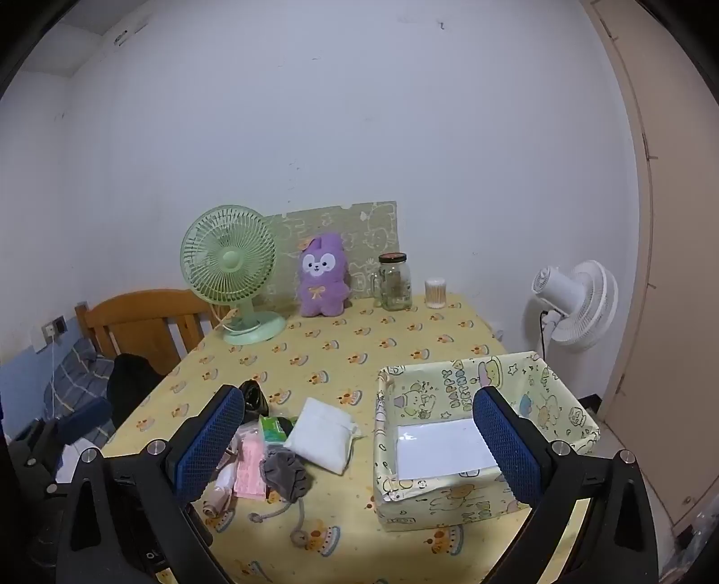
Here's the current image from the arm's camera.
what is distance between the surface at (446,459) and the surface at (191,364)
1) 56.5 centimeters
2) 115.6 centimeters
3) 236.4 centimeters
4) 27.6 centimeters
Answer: 1)
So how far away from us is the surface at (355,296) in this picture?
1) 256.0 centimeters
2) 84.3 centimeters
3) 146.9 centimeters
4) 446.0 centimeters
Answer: 2)
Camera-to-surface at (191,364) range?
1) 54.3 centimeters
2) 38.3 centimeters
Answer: 1)
